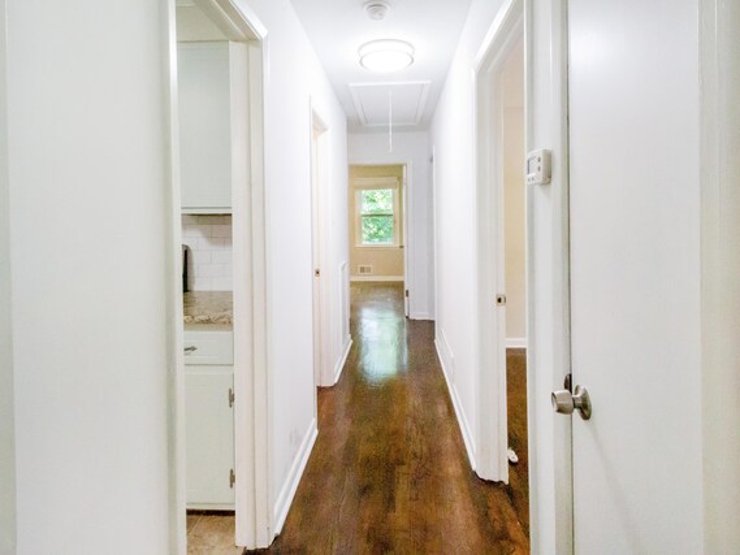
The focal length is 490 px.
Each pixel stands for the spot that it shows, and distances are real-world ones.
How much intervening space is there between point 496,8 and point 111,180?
5.35 feet

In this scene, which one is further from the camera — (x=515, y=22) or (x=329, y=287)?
(x=329, y=287)

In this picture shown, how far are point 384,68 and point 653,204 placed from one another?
2.81 meters

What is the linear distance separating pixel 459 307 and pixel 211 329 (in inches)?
68.4

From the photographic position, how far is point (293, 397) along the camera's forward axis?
246cm

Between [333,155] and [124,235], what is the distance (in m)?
3.29

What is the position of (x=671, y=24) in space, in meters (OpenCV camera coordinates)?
(0.41, -0.35, 0.67)

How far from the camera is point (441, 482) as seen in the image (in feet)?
7.87

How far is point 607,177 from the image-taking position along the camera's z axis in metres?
0.90

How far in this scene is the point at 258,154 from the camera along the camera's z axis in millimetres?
1867

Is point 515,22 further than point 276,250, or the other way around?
point 276,250

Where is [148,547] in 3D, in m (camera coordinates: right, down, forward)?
(-0.47, 0.58, 1.06)

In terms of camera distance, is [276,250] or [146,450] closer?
[146,450]

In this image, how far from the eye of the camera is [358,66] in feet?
11.4

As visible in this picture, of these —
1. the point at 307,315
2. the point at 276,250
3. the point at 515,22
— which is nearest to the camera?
the point at 515,22

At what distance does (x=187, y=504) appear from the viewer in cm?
215

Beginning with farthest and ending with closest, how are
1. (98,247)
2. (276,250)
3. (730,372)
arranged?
(276,250)
(98,247)
(730,372)

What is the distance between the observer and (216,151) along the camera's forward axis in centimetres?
224

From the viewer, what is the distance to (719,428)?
55 centimetres

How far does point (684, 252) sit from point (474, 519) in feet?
5.85

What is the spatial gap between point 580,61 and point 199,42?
1838 mm

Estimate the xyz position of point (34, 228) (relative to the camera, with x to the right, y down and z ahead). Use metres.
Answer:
(-0.50, -0.07, 0.74)

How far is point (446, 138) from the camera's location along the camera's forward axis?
391 cm
